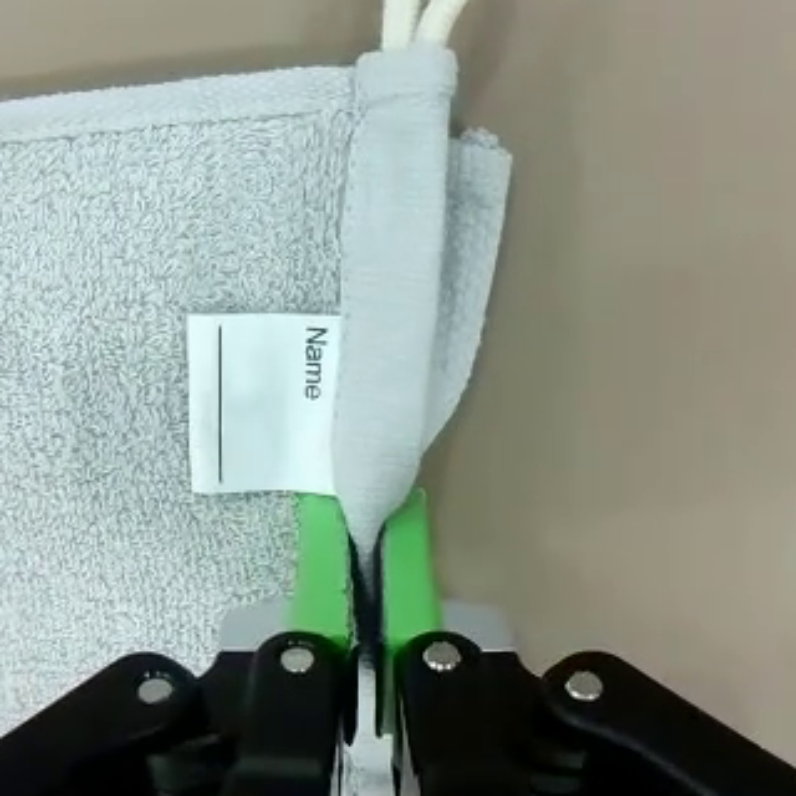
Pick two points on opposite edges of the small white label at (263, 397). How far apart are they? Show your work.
Physical span ≈ 3.2 cm
Opposite edges: (263, 314), (263, 491)
Span in pixels = 491 - 314 = 177 px
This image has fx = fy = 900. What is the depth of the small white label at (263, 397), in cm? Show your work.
Depth = focal length · physical span / span in pixels = 900 · 3.2 / 177 = 16.3 cm
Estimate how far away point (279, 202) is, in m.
0.15
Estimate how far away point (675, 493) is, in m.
0.16
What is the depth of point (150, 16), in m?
0.15
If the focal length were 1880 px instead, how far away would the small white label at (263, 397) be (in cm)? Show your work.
Depth = focal length · physical span / span in pixels = 1880 · 3.2 / 177 = 34.0 cm
